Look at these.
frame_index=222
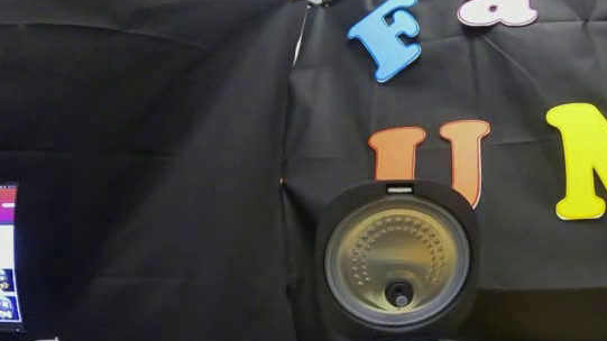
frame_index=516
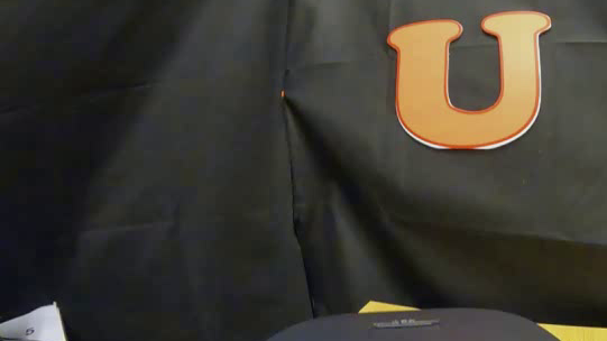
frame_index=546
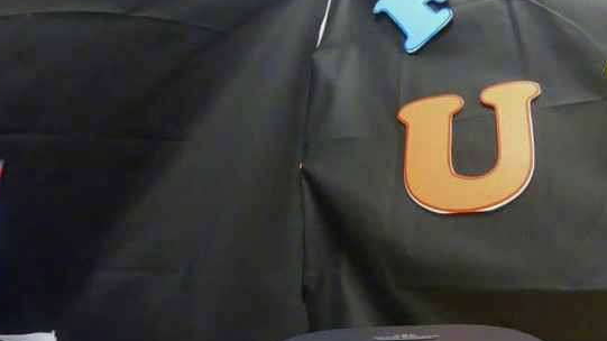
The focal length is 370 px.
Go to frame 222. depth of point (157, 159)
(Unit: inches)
35.1 inches
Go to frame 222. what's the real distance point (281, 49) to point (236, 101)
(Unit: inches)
11.1 inches
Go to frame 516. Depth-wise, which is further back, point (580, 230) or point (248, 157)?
point (248, 157)
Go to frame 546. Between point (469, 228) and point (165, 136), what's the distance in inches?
28.4 inches
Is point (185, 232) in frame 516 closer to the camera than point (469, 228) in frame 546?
no
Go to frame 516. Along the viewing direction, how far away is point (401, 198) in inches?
24.8 inches
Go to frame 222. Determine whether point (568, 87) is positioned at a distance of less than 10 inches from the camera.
no
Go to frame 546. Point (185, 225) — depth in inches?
31.4 inches
